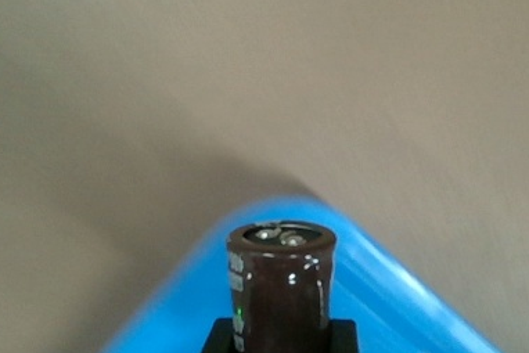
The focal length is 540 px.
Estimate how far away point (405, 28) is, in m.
0.220
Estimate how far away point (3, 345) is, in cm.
21.6
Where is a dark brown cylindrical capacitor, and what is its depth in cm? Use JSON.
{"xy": [280, 260], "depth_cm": 13.7}
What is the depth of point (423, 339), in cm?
22.0
